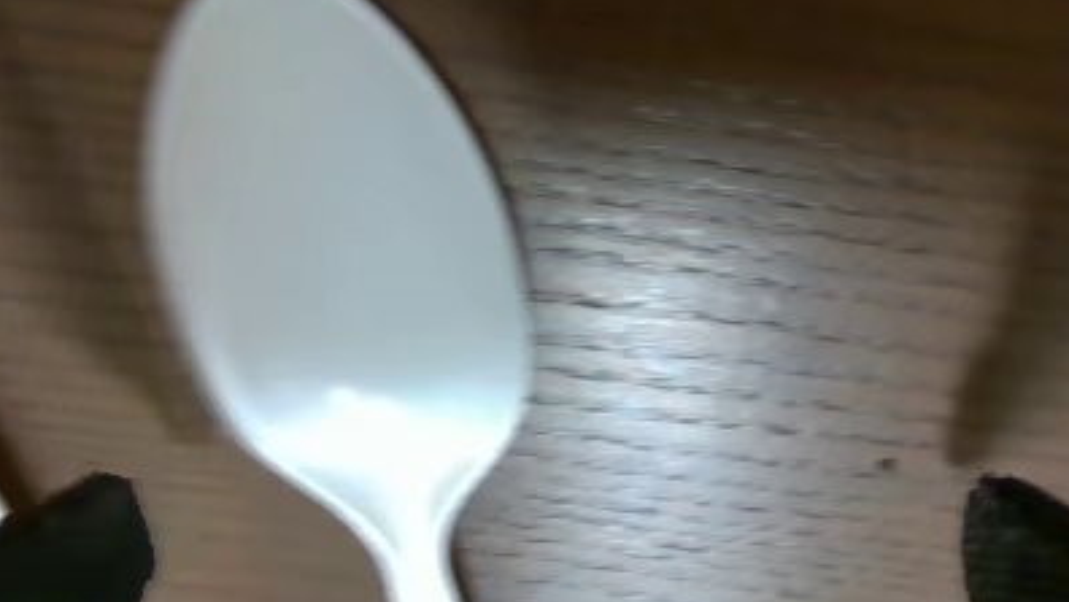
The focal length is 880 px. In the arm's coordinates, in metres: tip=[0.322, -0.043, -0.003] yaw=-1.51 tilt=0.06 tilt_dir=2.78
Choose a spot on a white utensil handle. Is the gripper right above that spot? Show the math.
White utensil handle: at (408, 573)
Spot straight below the gripper: (538, 455)
Offset right in the image ≈ -0.016 m
Offset up in the image ≈ -0.021 m
Image right, in the arm's axes = (cos(yaw), sin(yaw)) = (cos(-1.51), sin(-1.51)) = (0.061, -0.998)
Image up, in the arm's axes = (-sin(yaw), cos(yaw)) = (0.998, 0.061)
Move = offset right × image right + offset up × image up = -0.016 × (0.061, -0.998) + (-0.021) × (0.998, 0.061) = (-0.022, 0.015) m
New position = tip + move = (0.322, -0.043) + (-0.022, 0.015) = (0.300, -0.028) m
Length of the move = √((-0.022)² + 0.015²) = 0.027 m
Lined up (within 0.02 m)? 0.027 ≥ 0.02, so no
